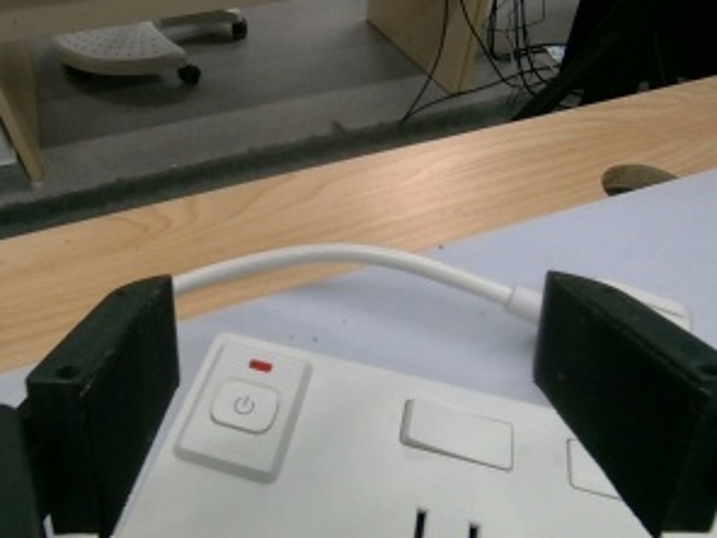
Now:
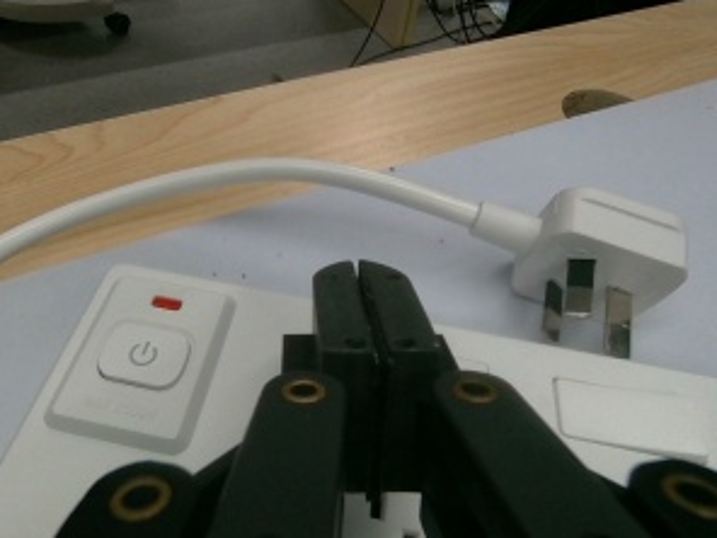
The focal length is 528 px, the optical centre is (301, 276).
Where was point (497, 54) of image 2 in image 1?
[542, 130]
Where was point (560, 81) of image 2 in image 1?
[602, 156]
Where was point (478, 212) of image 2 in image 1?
[511, 293]
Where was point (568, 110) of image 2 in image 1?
[608, 183]
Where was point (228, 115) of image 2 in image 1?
[300, 190]
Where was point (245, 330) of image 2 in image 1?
[320, 389]
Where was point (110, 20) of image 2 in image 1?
[182, 71]
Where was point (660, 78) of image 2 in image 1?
[701, 152]
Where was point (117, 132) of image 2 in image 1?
[207, 206]
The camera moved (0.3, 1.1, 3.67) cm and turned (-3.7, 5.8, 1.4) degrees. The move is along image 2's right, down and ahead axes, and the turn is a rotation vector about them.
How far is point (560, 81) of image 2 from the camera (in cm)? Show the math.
Same point in image 1: (602, 156)
Lens distortion: small
Without the rotation = (602, 156) rotated by (3.7, -5.8, -1.4) degrees = (536, 120)
Shift in y = 120 − 81 = 39 px
Pixels from centre = 120 − 276 = -156 px
Depth = (focal length × move down − pixels from centre × move ahead) / shift = (528 × 1.1 − (-156) × 3.67) / 39 = (580.8 − (-572.52)) / 39 = 1153.32 / 39 = 29.6 cm
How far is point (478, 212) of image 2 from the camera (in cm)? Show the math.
Same point in image 1: (511, 293)
Lens distortion: small
Without the rotation = (511, 293) rotated by (3.7, -5.8, -1.4) degrees = (451, 255)
Shift in y = 255 − 212 = 43 px
Pixels from centre = 255 − 276 = -21 px
Depth = (focal length × move down − pixels from centre × move ahead) / shift = (528 × 1.1 − (-21) × 3.67) / 43 = (580.8 − (-77.07)) / 43 = 657.87 / 43 = 15.3 cm
